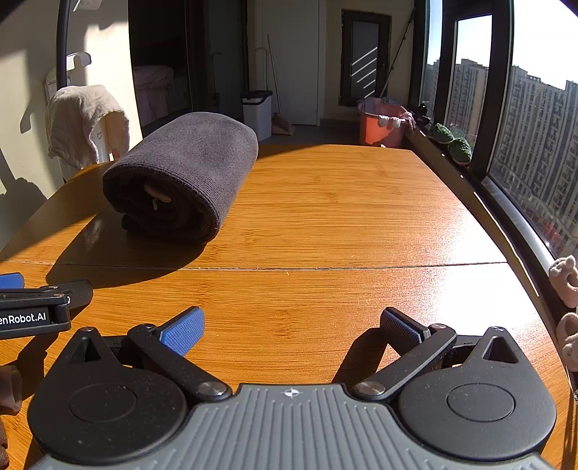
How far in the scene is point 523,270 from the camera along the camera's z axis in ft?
2.05

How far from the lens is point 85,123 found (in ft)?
1.21

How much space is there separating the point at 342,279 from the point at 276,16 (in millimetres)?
2577

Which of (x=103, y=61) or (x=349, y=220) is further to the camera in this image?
(x=103, y=61)

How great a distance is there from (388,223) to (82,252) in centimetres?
29.7

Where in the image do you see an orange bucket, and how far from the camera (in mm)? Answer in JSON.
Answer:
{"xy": [381, 127], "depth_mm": 1749}

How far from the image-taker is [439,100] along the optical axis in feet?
4.91

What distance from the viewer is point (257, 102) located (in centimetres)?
181.8

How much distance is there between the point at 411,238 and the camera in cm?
22.1

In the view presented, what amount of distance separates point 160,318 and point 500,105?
1.41 m

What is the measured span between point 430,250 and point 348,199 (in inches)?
3.94

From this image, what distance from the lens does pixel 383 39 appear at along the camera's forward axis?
1.79 m

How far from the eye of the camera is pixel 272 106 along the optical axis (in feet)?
7.15

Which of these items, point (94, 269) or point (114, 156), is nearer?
point (94, 269)

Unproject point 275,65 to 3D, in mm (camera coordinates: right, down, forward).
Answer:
(-146, -1616, 2039)

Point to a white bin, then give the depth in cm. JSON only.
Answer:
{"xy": [257, 114], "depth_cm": 186.8}

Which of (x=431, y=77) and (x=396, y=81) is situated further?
(x=396, y=81)

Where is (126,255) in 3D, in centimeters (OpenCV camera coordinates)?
(-14.3, 0.8, 20.3)

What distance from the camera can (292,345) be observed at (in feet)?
0.48
